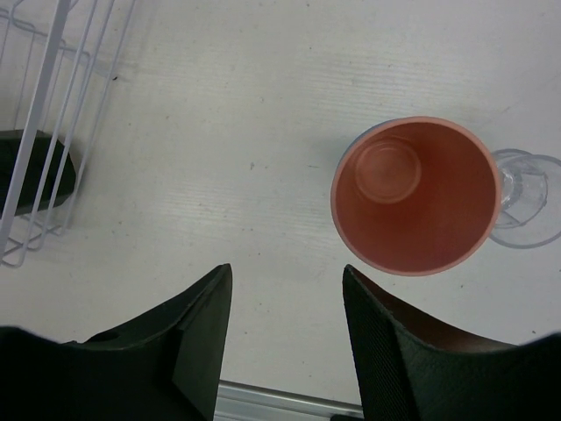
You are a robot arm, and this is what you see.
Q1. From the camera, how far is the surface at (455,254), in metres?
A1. ~0.192 metres

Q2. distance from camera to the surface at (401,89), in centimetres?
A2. ~31.5 centimetres

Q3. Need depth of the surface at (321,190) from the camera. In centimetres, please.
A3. ~35.0 centimetres

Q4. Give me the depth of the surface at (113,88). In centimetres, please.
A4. ~35.4 centimetres

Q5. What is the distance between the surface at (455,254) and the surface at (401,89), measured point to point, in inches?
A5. ~7.3 inches

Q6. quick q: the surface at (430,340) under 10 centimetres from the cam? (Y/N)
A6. Y

